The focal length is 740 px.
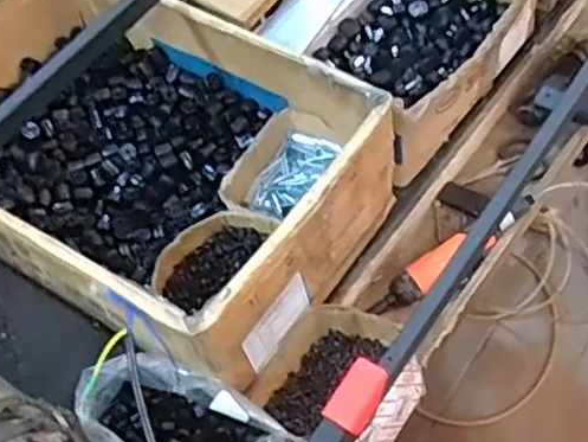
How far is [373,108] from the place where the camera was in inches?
32.44

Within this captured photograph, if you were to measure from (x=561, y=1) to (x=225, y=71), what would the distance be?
531 millimetres

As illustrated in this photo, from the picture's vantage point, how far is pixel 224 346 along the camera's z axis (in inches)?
28.42

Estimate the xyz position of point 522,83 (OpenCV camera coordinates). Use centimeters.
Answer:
(33.0, -19.7, 106.9)

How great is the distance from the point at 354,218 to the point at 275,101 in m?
0.21

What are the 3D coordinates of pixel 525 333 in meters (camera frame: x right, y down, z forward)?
(0.493, 0.238, 1.522)

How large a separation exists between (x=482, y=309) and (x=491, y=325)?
0.04m

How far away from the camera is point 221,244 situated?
2.858 feet

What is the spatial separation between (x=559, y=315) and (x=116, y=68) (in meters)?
1.01

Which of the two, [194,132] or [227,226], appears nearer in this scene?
[227,226]

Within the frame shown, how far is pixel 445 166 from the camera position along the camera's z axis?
996 mm

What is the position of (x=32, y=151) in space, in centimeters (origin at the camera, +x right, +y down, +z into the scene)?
(-32.9, -8.5, 99.9)

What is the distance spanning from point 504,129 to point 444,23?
0.563ft

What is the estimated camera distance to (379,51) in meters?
1.04

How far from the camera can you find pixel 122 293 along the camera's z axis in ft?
2.29

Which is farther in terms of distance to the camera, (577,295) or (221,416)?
(577,295)

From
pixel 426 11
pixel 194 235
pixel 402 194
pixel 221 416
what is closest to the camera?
pixel 221 416

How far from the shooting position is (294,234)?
2.396 ft

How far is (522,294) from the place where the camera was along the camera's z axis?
1.57 metres

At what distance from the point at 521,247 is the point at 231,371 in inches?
41.58

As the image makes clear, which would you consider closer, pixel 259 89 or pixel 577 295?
pixel 259 89

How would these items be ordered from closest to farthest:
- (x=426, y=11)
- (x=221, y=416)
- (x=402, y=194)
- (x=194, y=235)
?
(x=221, y=416) < (x=194, y=235) < (x=402, y=194) < (x=426, y=11)

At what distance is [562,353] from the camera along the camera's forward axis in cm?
141.3
